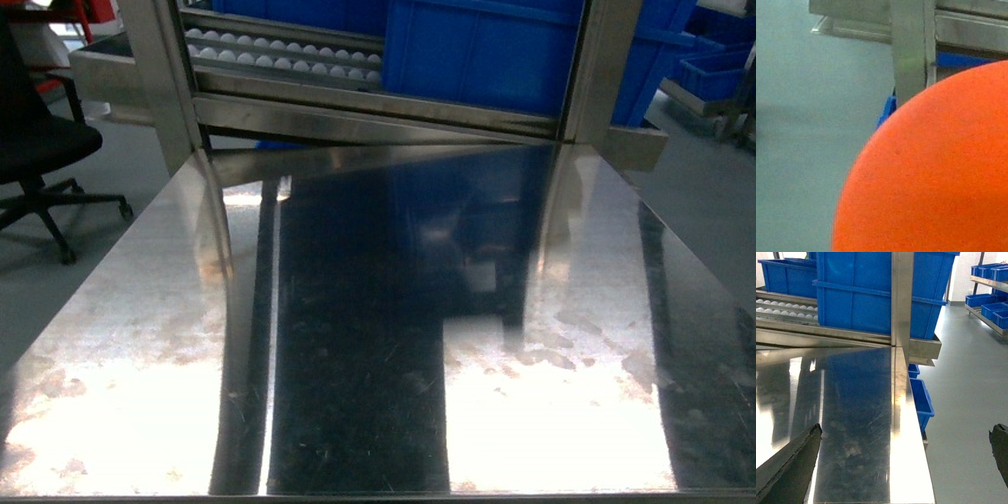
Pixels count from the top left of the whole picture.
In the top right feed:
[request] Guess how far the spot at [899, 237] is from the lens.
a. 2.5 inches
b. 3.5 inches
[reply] a
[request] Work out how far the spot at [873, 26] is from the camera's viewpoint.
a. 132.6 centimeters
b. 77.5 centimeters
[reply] b
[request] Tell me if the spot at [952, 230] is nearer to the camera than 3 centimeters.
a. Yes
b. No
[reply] b
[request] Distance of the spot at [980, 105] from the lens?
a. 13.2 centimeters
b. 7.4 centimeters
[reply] b
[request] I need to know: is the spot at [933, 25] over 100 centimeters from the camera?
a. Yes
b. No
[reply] b
